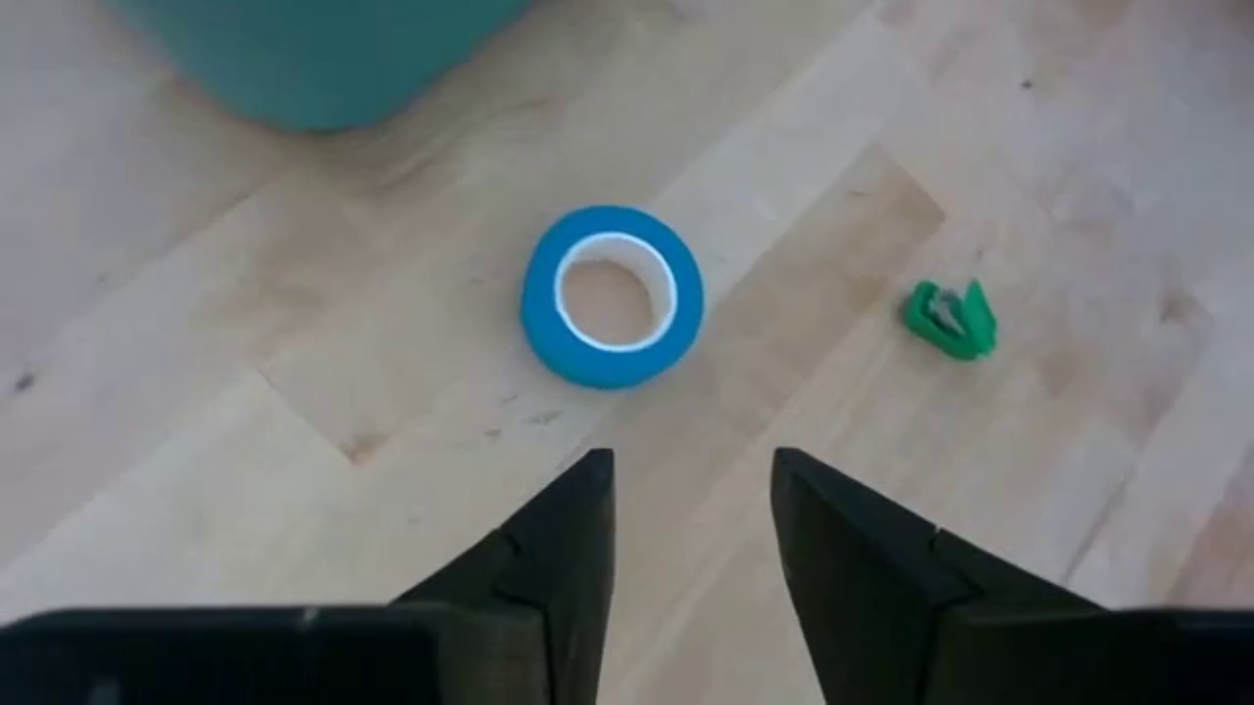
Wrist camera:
the blue tape roll width estimate = 6.2 cm
depth at the blue tape roll = 22.0 cm
